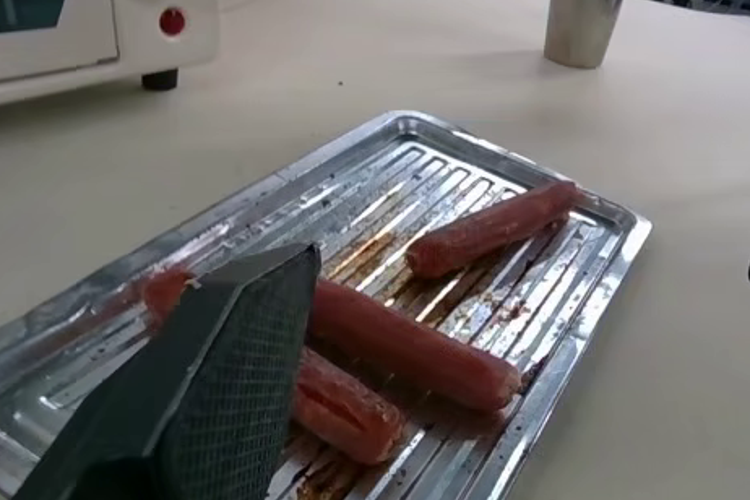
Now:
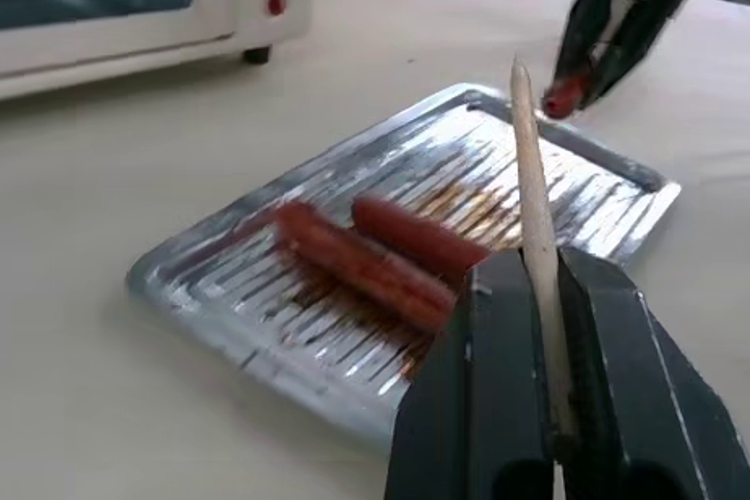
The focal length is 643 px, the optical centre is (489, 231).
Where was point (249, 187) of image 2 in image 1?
[116, 254]
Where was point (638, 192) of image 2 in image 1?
[604, 232]
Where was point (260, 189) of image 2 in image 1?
[128, 255]
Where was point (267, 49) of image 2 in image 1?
[172, 73]
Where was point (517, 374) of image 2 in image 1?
on the gripper
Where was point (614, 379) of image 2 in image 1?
on the gripper
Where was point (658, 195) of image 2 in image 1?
[627, 235]
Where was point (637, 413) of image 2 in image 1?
on the gripper
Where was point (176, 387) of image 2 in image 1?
out of view
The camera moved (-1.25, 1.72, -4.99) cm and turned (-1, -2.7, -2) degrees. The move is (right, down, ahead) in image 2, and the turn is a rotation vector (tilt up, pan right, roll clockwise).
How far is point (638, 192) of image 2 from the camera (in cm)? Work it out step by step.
Match in image 1: (604, 232)
Lens distortion: small
Corrected for the turn = (604, 232) rotated by (1, 2.7, 2) degrees = (636, 225)
Parallax in y = 225 - 192 = 33 px
Pixels from centre = 225 - 231 = -6 px
Depth = (focal length × move down - pixels from centre × move ahead) / parallax = (643 × 1.72 - (-6) × (-4.99)) / 33 = (1105.96 - 29.94) / 33 = 1076.02 / 33 = 32.6 cm
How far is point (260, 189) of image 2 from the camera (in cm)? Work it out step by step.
Match in image 1: (128, 255)
Lens distortion: small
Corrected for the turn = (128, 255) rotated by (1, 2.7, 2) degrees = (167, 232)
Parallax in x = 167 - 260 = -93 px
Pixels from centre = 167 - 489 = -322 px
Depth = (focal length × move right - pixels from centre × move ahead) / parallax = (643 × (-1.25) - (-322) × (-4.99)) / (-93) = (-803.75 - 1606.78) / (-93) = -2410.53 / (-93) = 25.9 cm
